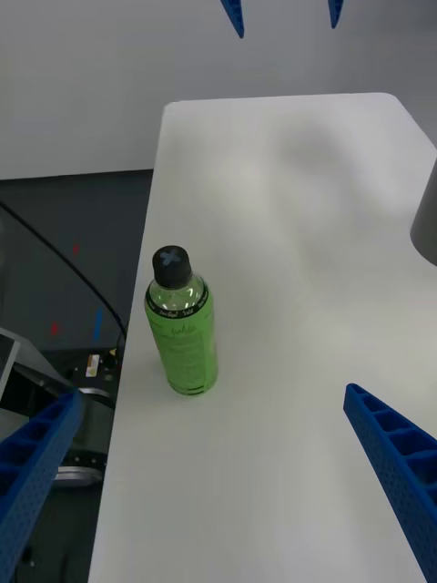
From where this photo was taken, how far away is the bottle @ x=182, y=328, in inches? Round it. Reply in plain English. Maybe 12 in.
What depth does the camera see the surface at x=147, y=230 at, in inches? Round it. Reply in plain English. The surface at x=147, y=230 sits about 24 in away.
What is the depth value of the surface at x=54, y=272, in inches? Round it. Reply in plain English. Maybe 61 in.
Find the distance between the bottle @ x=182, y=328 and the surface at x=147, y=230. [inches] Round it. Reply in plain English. They're about 13 in apart.
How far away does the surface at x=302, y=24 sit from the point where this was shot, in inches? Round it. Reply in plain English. Its depth is about 59 in.
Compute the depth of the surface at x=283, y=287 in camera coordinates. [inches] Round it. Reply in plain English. 21 in from the camera.
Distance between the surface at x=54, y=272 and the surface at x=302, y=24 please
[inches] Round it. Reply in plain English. Just about 59 in.
